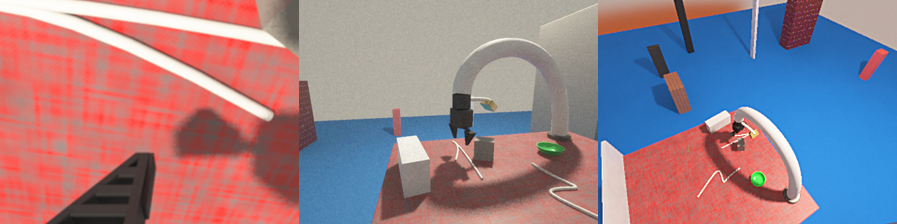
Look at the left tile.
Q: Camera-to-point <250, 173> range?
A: The depth is 23.5 cm.
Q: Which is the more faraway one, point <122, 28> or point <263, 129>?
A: Point <263, 129>, by depth.
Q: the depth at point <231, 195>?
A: Point <231, 195> sits about 25.1 cm away.
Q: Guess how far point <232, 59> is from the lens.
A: Looks like 18.3 cm.
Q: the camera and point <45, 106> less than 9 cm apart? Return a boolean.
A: false
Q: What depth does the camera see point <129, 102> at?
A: I'd say 20.6 cm.
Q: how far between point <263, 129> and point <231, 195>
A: 6.0 cm or so.
